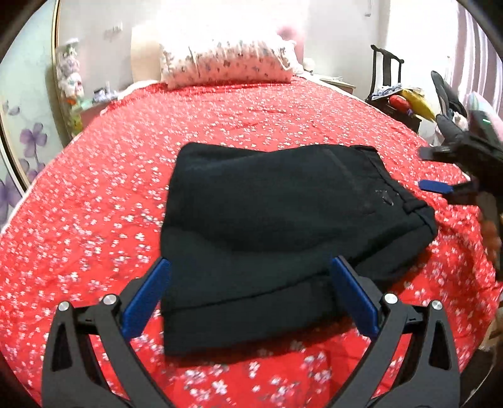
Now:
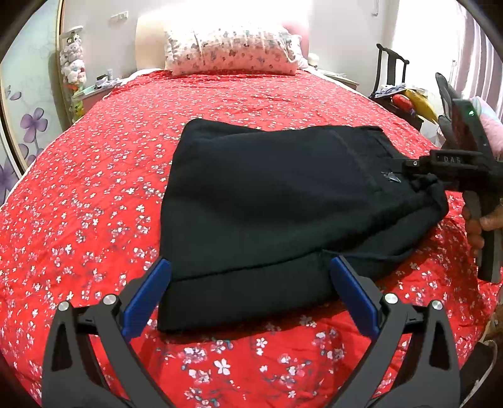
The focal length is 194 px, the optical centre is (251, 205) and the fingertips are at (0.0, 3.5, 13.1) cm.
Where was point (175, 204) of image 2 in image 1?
[173, 234]
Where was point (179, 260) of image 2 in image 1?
[178, 290]
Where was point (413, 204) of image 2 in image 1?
[405, 226]
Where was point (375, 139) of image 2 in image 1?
[369, 161]
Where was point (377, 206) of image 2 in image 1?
[370, 230]
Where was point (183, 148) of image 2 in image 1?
[177, 177]
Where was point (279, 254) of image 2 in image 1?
[273, 283]
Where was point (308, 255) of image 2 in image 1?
[301, 283]
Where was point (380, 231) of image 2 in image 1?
[374, 254]
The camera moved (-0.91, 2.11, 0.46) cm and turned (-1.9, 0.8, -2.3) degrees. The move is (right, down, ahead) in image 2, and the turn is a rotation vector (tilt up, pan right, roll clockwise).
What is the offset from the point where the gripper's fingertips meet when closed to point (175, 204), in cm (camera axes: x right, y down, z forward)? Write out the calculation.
Match in image 1: (173, 234)
Lens distortion: too large to triangulate
Estimated depth ≈ 15.7 cm
Right of the camera ≈ -6.4 cm
Down from the camera ≈ 0.0 cm
Offset = (right, down, depth) − fingertips = (-6.4, 0.0, 15.7) − (0.0, 3.5, 13.1) = (-6.4, -3.5, 2.6) cm
Between the fingers? no
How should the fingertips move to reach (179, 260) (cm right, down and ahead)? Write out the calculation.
Match in image 1: (178, 290)
Lens distortion: too large to triangulate
Estimated depth ≈ 11.6 cm
Right of the camera ≈ -4.6 cm
Down from the camera ≈ 3.6 cm
Offset = (right, down, depth) − fingertips = (-4.6, 3.6, 11.6) − (0.0, 3.5, 13.1) = (-4.6, 0.1, -1.5) cm
Between the fingers? maybe
